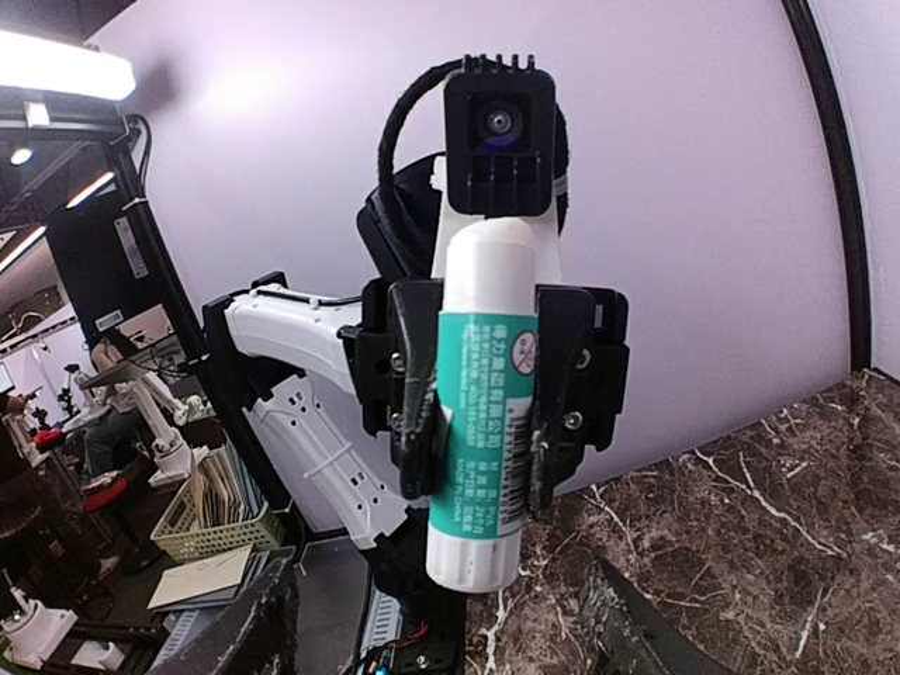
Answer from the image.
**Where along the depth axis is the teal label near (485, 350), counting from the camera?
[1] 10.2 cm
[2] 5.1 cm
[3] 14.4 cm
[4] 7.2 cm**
1

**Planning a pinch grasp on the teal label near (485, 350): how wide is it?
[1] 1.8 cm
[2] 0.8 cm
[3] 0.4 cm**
1

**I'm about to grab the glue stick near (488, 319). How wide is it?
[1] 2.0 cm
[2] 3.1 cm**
1

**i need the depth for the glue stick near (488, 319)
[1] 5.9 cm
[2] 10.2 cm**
2

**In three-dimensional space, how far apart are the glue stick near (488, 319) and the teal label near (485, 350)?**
0.7 cm

